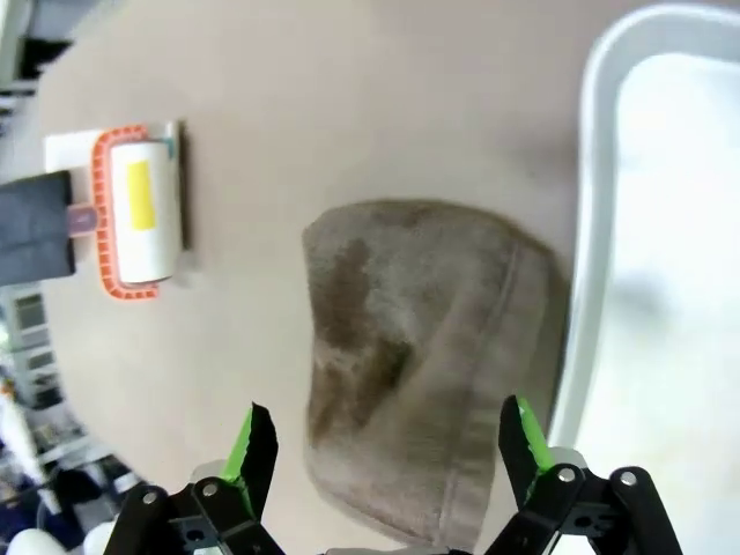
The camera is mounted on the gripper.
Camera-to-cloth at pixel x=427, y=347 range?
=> Around 19.4 centimetres.
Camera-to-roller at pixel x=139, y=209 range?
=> Around 27.2 centimetres.
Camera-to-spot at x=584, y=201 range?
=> Around 15.4 centimetres.
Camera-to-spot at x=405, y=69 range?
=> Around 20.6 centimetres.
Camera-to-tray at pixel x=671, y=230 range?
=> Around 15.8 centimetres.
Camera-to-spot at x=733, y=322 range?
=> Around 14.8 centimetres.
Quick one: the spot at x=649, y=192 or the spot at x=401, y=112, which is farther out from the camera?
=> The spot at x=401, y=112.
